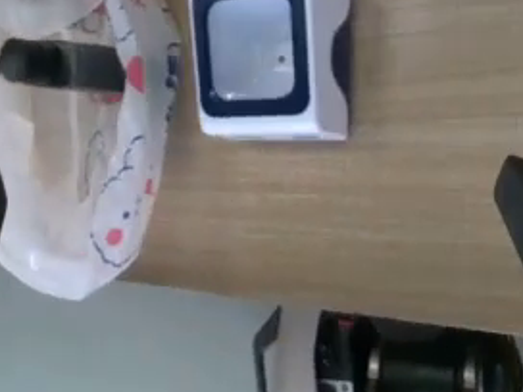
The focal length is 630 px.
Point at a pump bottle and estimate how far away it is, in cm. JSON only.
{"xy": [56, 64], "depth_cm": 47.4}
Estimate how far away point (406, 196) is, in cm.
40.7
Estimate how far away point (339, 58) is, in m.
0.414
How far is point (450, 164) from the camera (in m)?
0.389
